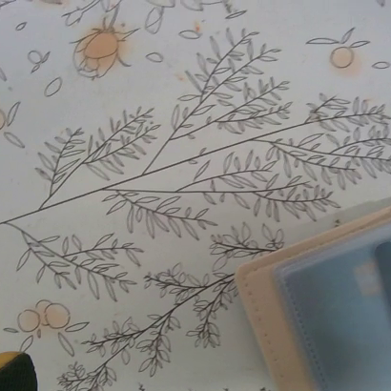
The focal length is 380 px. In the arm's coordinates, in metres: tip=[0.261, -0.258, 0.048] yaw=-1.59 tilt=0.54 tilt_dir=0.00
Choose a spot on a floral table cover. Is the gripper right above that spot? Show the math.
Floral table cover: pixel (192, 142)
Spot straight below the gripper: (215, 337)
Offset right in the picture ≈ -0.007 m
Offset up in the picture ≈ 0.071 m
Picture right, in the arm's axes = (cos(yaw), sin(yaw)) = (cos(-1.59), sin(-1.59)) = (-0.019, -1.000)
Picture up, in the arm's axes = (-sin(yaw), cos(yaw)) = (1.000, -0.019)
Move = offset right × picture right + offset up × picture up = -0.007 × (-0.019, -1.000) + 0.071 × (1.000, -0.019) = (0.071, 0.006) m
Goal = tip + move = (0.261, -0.258) + (0.071, 0.006) = (0.332, -0.252) m
Distance to move = √(0.071² + 0.006²) = 0.071 m
Lined up (within 0.02 m)? 0.071 ≥ 0.02, so no
